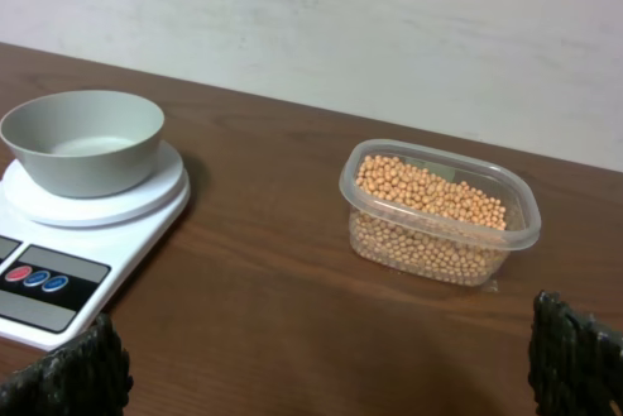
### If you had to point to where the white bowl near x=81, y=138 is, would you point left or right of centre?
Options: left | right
left

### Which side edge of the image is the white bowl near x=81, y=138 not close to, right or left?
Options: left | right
right

